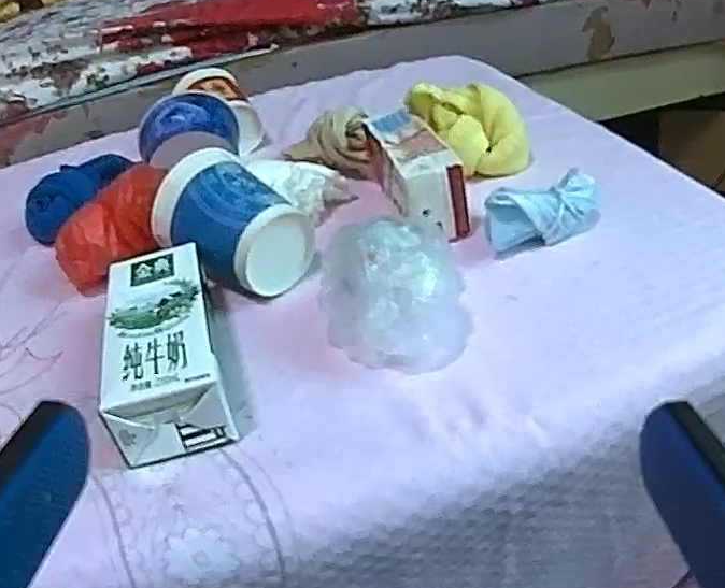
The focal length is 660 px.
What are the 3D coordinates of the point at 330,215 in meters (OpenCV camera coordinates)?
(-0.022, -0.054, 0.450)

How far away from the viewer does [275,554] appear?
0.254m

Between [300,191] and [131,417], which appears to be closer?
[131,417]

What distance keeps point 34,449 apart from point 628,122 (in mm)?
1186

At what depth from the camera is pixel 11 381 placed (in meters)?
0.341

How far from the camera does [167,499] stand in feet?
0.871

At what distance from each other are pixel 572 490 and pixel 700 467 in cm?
20.8

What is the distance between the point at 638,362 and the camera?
0.289 meters

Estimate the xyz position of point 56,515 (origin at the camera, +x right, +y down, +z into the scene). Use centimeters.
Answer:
(-5.4, 4.1, 10.4)

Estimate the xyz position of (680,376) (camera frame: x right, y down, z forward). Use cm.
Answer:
(14.9, 4.2, 28.5)

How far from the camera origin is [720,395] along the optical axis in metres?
0.294

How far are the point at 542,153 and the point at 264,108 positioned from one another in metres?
0.306

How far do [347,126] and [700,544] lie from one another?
1.346ft

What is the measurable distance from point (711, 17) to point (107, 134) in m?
0.952

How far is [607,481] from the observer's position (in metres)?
0.294

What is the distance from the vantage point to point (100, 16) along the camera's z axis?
0.895m

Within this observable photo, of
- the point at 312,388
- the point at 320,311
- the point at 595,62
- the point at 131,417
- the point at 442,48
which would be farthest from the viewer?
the point at 595,62

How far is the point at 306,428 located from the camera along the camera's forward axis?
29.3 centimetres

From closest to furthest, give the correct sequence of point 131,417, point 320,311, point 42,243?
1. point 131,417
2. point 320,311
3. point 42,243

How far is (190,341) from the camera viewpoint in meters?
0.292

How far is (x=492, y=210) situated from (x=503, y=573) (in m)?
0.197

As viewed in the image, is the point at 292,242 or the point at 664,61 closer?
the point at 292,242

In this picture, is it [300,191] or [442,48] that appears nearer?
[300,191]
